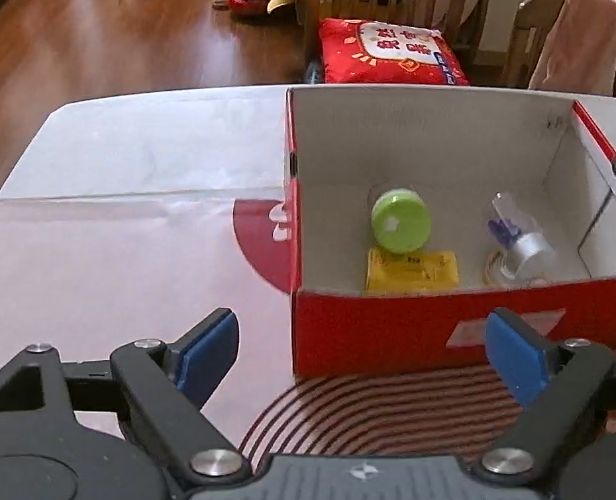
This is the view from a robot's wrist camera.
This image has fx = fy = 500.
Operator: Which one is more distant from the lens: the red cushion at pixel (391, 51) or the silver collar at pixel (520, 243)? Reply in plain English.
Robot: Given the red cushion at pixel (391, 51) and the silver collar at pixel (520, 243), the farther one from the lens is the red cushion.
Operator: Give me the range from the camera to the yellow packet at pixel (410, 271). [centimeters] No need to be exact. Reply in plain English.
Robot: Looking through the camera, the yellow packet at pixel (410, 271) is about 38 cm away.
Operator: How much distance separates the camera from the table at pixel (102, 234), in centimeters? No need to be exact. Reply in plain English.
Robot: The z-distance from the camera to the table at pixel (102, 234) is 44 cm.
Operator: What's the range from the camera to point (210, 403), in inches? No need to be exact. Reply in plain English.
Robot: Measured from the camera, point (210, 403) is 13 in away.
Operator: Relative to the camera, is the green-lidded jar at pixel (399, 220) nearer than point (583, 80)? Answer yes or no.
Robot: yes
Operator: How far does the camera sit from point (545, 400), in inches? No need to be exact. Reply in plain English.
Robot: The depth of point (545, 400) is 3 in.
